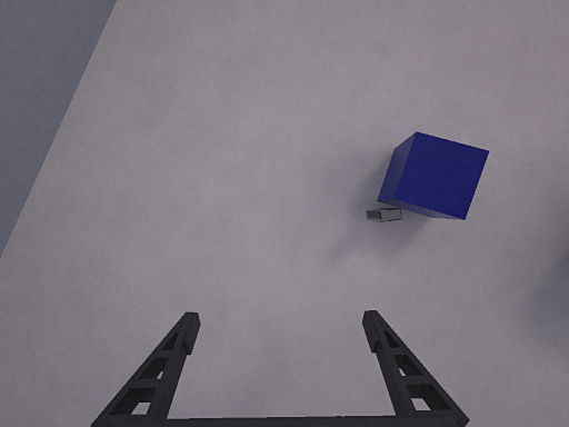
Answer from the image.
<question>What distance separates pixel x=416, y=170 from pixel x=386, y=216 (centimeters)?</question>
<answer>3.7</answer>
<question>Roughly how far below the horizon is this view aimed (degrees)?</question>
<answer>83</answer>
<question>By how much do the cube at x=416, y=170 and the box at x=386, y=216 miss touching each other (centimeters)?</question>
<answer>0.5</answer>
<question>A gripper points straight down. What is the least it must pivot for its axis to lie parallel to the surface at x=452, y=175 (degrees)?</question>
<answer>90</answer>
